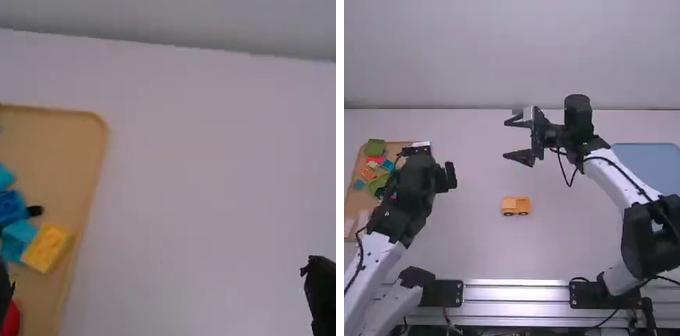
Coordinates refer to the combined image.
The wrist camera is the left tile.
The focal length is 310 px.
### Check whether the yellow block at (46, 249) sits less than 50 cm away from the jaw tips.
yes

